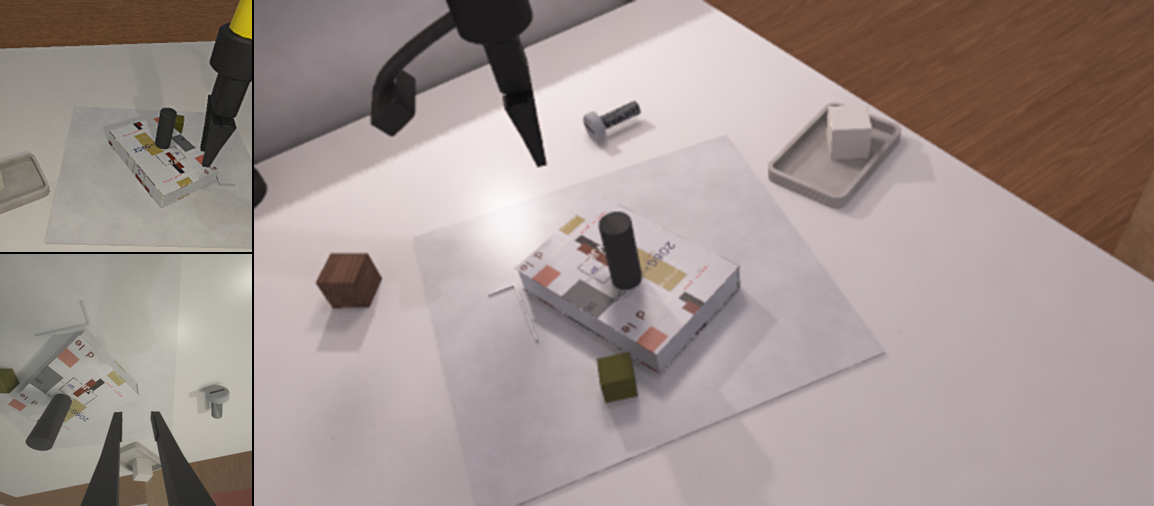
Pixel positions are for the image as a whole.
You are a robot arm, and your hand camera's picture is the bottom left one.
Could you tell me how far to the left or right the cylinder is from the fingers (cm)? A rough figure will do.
left 11

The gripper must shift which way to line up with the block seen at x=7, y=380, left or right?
left

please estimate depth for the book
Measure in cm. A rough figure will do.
21

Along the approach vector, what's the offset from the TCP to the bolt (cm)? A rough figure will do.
9

